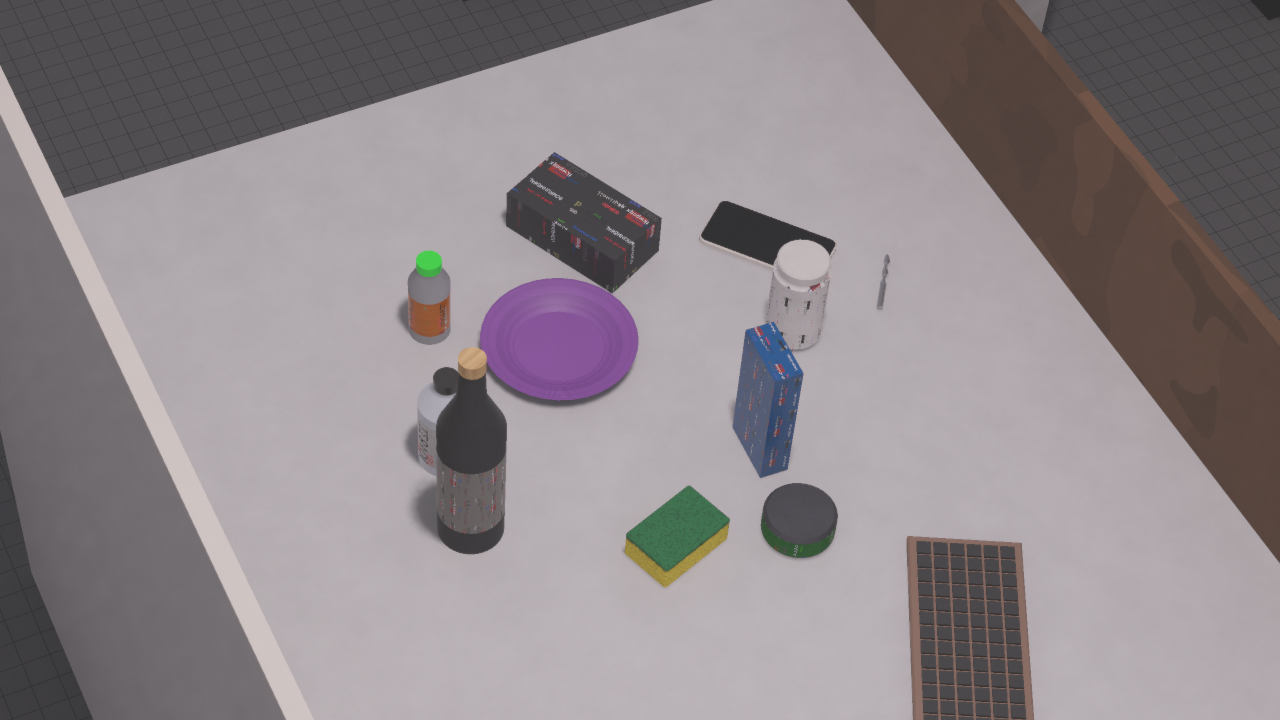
viewer distance to the phone at 754,234:
3.2 metres.
the bottle at 471,462 depth from viewpoint:
2.8 metres.
the can at 799,520 or the spot at 569,41 farther away:
The spot at 569,41.
point-to-point distance the bottle at 471,462–the spot at 870,306:
0.6 metres.
